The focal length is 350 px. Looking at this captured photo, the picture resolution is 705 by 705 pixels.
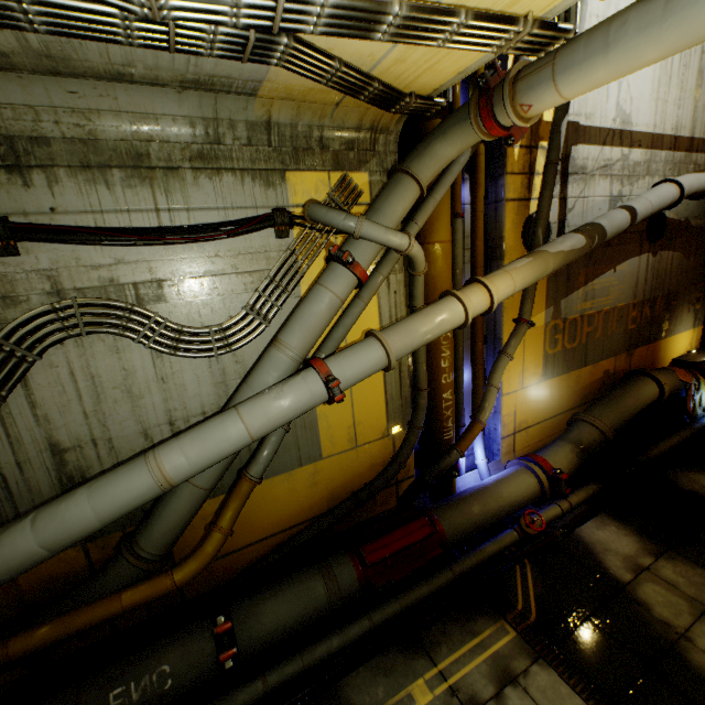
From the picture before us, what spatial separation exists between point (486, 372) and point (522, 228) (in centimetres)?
313

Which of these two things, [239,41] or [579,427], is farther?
[579,427]

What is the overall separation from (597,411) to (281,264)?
7618 millimetres

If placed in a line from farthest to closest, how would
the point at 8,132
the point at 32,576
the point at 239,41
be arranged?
the point at 32,576 → the point at 8,132 → the point at 239,41

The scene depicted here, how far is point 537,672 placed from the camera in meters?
4.43

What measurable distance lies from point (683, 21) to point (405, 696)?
7142 mm

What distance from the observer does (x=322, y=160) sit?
5.05m

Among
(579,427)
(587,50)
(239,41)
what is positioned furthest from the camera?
(579,427)

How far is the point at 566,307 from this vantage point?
27.0ft

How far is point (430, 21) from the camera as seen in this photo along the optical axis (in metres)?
2.89

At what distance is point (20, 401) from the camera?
4.04 meters

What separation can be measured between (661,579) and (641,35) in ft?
23.1

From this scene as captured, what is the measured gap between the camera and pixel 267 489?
5.66m

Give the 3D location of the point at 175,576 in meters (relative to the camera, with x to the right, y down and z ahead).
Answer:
(-2.10, 2.67, 4.19)

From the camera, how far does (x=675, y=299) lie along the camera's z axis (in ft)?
34.5

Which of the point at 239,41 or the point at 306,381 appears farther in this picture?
the point at 306,381

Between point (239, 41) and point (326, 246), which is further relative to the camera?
point (326, 246)

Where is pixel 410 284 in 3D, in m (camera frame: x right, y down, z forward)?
(0.96, -1.13, 5.88)

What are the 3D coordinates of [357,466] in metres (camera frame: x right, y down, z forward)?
(0.09, 2.07, 6.39)

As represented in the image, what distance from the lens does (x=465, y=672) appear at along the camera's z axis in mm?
4504

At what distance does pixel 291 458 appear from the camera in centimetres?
575

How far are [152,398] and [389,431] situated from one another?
12.9 feet

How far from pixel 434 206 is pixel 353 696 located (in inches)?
269
